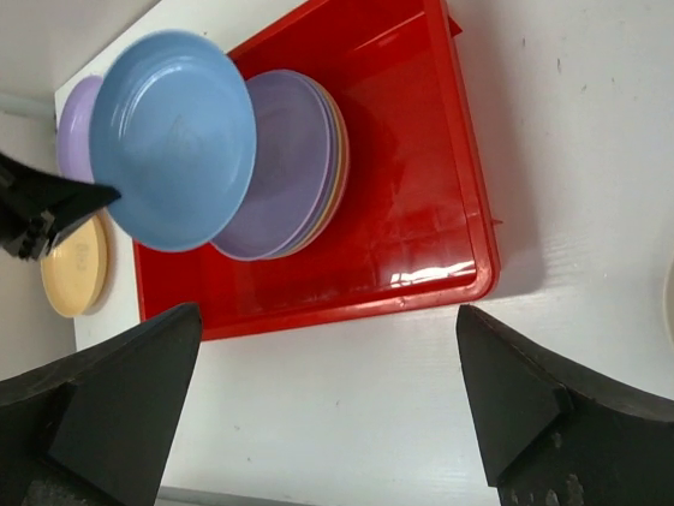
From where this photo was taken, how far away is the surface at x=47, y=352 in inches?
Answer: Roughly 33.3 inches from the viewpoint.
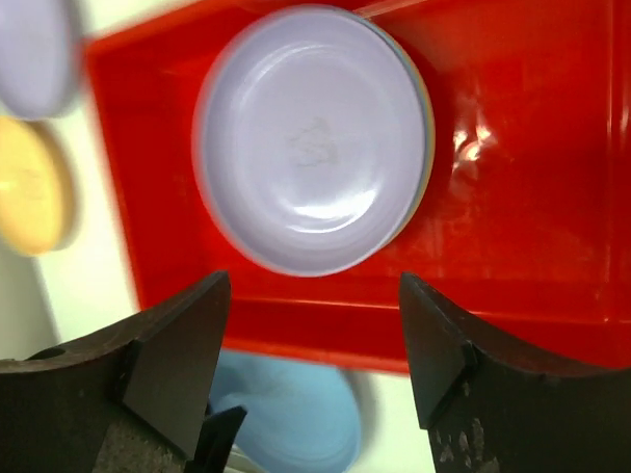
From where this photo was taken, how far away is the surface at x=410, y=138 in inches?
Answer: Roughly 10.6 inches from the viewpoint.
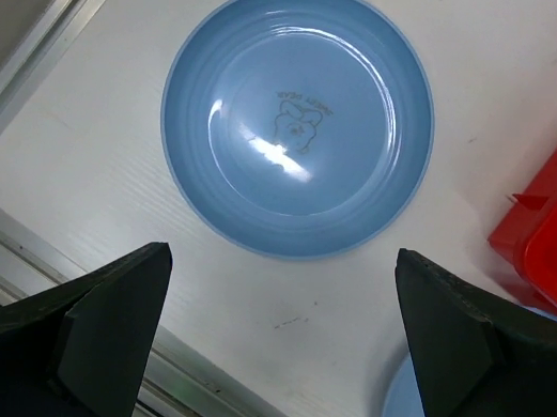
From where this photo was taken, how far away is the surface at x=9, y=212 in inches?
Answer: Roughly 12.9 inches from the viewpoint.
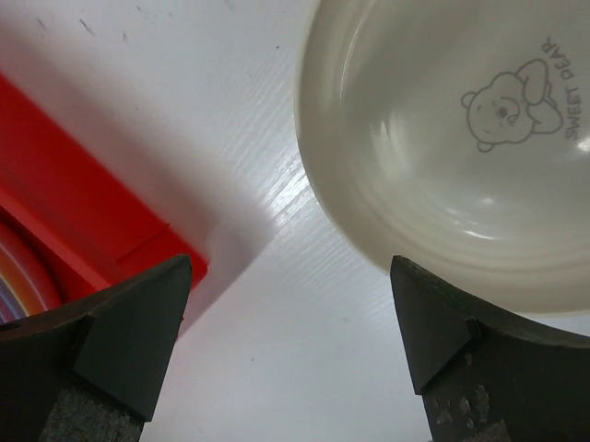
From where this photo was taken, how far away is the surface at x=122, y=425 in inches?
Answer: Roughly 3.8 inches from the viewpoint.
